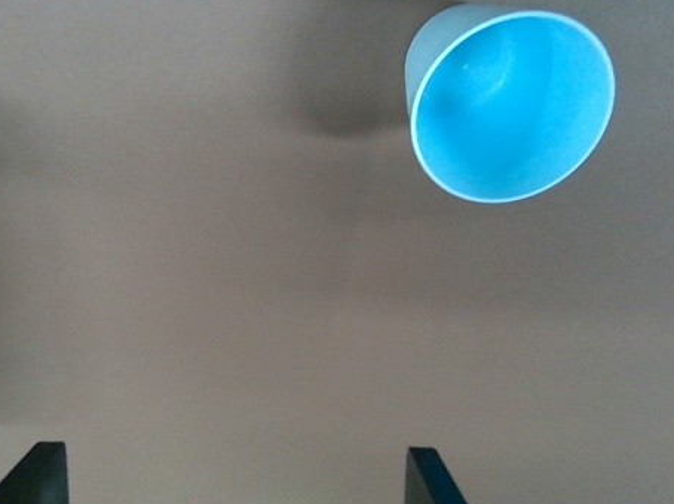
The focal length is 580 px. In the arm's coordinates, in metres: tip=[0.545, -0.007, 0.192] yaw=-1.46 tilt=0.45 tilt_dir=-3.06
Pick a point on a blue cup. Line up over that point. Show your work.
Blue cup: at (511, 89)
Going straight down, the gripper lands at: (256, 192)
Error right in the picture: about 0.132 m
Error up in the picture: about 0.061 m
Picture right, in the arm's axes = (cos(yaw), sin(yaw)) = (cos(-1.46), sin(-1.46)) = (0.111, -0.994)
Picture up, in the arm's axes = (-sin(yaw), cos(yaw)) = (0.994, 0.111)
Move = error right * picture right + error up * picture up = 0.132 * (0.111, -0.994) + 0.061 * (0.994, 0.111) = (0.075, -0.124) m
Goal = tip + move = (0.545, -0.007) + (0.075, -0.124) = (0.620, -0.131) m
Distance to move = sqrt(0.075^2 + (-0.124)^2) = 0.145 m
Lined up already (within 0.02 m)? 0.145 >= 0.02, so no
